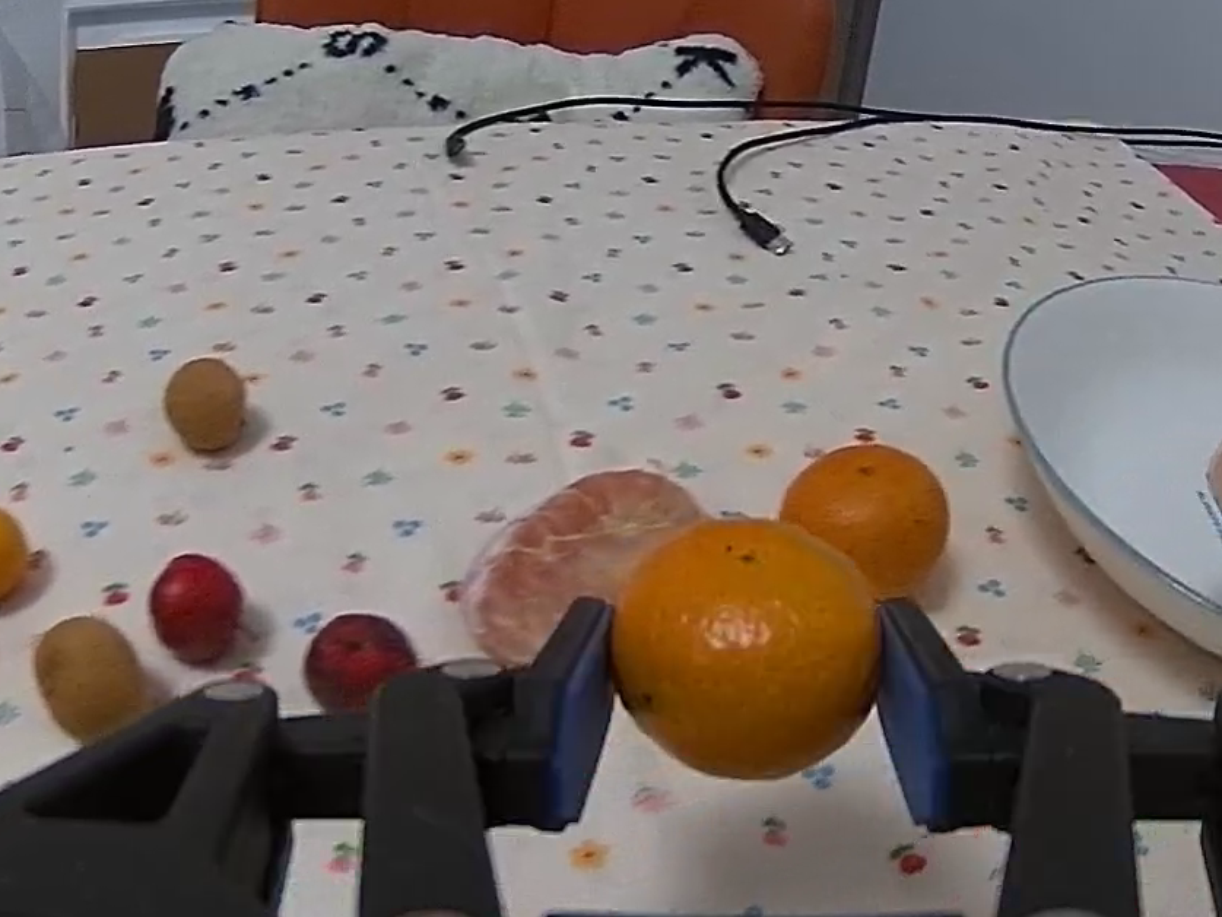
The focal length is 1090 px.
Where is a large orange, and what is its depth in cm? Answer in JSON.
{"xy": [743, 644], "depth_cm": 13.0}
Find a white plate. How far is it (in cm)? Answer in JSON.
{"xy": [1132, 381], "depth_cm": 36.2}
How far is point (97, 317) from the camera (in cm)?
33.5
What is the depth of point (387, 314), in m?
0.36
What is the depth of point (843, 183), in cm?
52.3
